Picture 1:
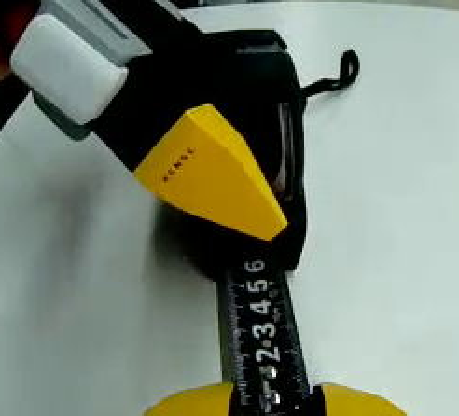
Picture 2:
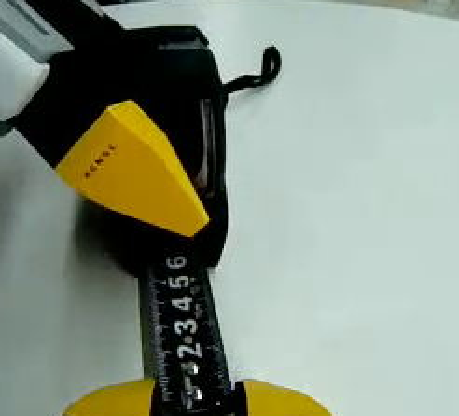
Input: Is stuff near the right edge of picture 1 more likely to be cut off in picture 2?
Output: No
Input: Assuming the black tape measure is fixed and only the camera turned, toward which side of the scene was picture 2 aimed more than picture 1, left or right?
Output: Right
